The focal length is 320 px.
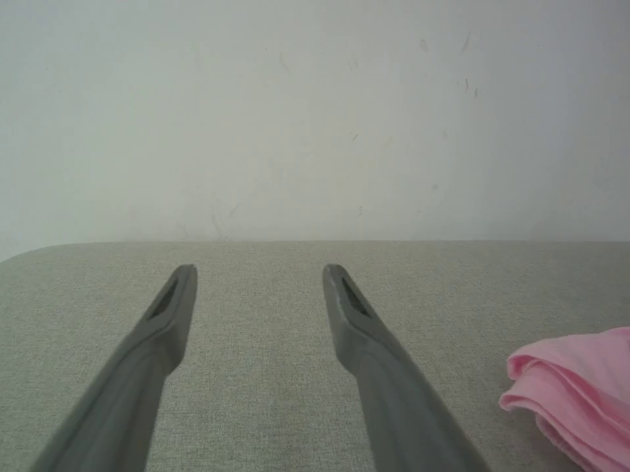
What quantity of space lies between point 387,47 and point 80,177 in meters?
0.534

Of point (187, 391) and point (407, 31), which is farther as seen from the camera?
point (407, 31)

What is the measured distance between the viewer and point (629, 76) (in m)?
0.545

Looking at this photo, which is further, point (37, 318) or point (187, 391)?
point (37, 318)

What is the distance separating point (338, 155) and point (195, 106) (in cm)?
24.2

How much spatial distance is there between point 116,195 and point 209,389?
44.7 cm

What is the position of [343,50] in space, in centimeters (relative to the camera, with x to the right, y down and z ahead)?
(4.2, -27.0, 47.1)

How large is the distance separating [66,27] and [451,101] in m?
0.583

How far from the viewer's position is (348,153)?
549 millimetres

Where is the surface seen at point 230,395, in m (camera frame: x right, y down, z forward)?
(-0.058, 0.110, 0.218)

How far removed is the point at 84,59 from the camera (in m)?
0.421

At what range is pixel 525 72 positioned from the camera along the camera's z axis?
52.2cm

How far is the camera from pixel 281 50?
458mm

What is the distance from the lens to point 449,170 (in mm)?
589

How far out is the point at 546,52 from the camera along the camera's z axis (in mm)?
510

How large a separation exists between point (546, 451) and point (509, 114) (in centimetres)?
50.4

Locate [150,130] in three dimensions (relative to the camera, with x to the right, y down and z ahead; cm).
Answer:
(-26.1, -16.8, 48.3)

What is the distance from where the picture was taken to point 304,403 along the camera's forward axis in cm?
22.0

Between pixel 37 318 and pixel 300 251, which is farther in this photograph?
pixel 300 251

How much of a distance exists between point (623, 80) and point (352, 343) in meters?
0.731

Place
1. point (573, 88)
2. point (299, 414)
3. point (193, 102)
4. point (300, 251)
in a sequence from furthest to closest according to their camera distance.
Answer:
point (573, 88) → point (193, 102) → point (300, 251) → point (299, 414)

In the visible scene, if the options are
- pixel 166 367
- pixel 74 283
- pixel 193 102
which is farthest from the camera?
pixel 193 102

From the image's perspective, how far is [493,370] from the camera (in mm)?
260
